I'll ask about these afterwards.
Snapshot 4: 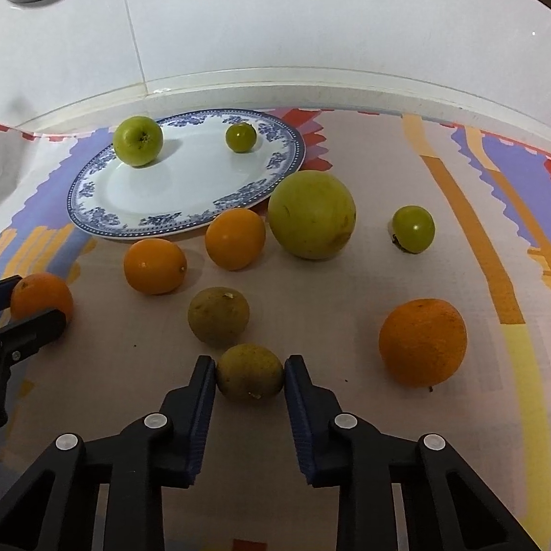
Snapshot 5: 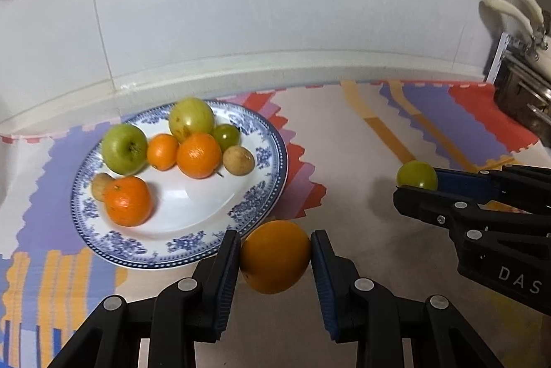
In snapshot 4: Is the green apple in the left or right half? Left.
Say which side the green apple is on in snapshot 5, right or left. Left.
